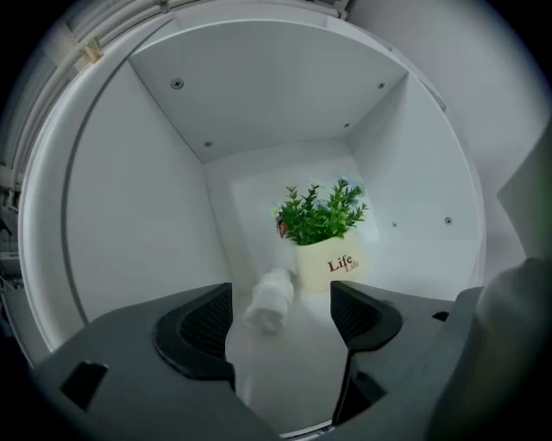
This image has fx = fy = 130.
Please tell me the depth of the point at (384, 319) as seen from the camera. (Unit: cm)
3.7
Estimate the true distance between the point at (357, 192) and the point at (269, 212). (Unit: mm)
174
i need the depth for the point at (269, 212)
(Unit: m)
0.266
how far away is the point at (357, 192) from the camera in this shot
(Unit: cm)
21.4
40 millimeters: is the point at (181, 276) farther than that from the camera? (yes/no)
Yes
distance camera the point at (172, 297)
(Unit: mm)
48
